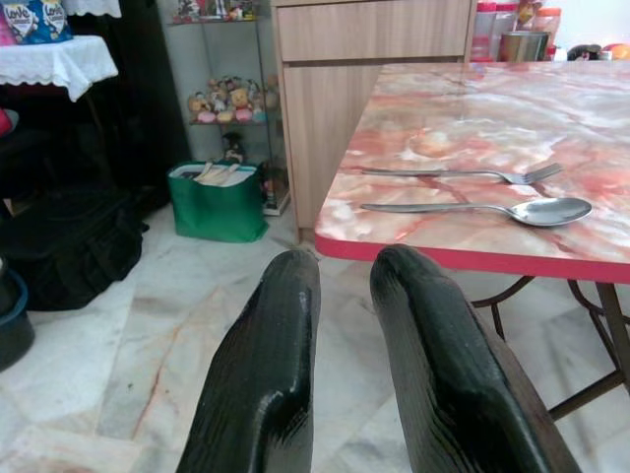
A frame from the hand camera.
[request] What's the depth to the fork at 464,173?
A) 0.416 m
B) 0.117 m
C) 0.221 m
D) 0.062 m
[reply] A
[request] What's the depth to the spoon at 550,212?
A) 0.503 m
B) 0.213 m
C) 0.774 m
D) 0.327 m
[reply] D
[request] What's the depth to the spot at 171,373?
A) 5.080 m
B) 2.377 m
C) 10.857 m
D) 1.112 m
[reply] D
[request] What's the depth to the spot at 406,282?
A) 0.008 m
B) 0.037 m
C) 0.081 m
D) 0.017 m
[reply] C
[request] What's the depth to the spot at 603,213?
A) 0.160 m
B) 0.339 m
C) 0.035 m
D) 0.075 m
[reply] B
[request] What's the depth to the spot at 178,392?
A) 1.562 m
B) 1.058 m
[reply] B
